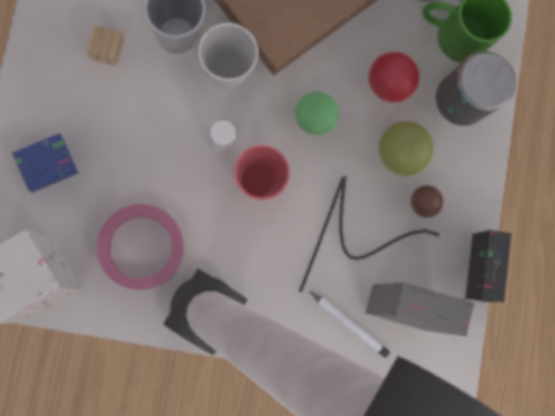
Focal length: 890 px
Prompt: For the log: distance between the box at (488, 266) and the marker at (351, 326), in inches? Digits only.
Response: 7.3

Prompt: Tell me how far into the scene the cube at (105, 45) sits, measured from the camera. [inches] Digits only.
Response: 43.5

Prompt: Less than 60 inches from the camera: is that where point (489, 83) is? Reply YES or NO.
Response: YES

